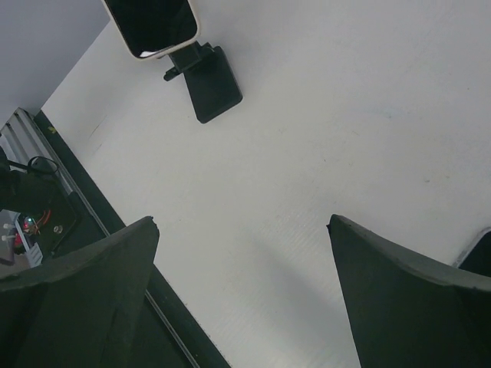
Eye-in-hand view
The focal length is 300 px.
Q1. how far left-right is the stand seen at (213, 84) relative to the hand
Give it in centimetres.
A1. left: 4.5

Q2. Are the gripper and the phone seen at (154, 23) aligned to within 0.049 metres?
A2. No.

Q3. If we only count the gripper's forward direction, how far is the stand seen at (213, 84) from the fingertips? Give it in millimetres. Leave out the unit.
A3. 298

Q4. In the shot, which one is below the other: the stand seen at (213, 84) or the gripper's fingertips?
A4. The gripper's fingertips.

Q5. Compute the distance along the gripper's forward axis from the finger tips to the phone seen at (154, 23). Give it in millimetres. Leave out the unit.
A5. 209

